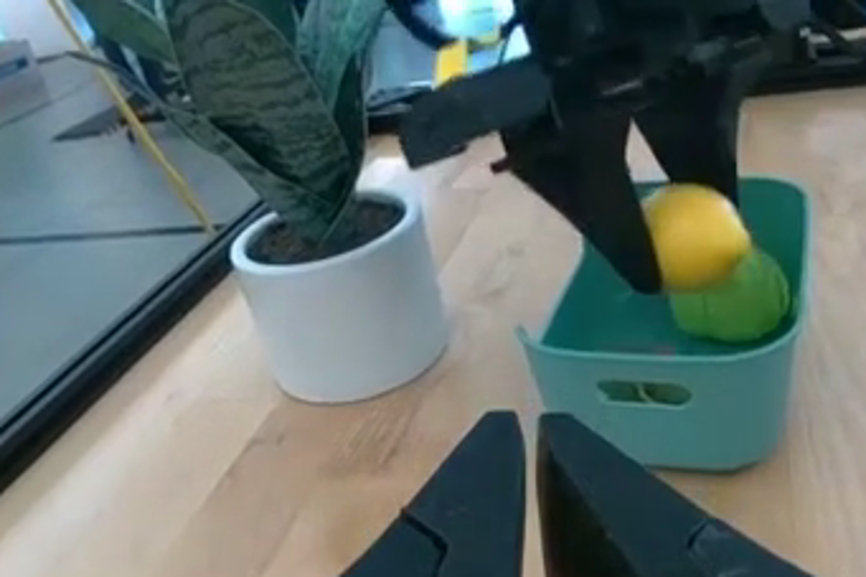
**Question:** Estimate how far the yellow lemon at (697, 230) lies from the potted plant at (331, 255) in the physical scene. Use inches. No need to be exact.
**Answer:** The distance of the potted plant at (331, 255) from the yellow lemon at (697, 230) is about 7 inches.

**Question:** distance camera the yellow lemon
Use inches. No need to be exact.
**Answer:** Relative to the camera, the yellow lemon sits at a depth of 12 inches.

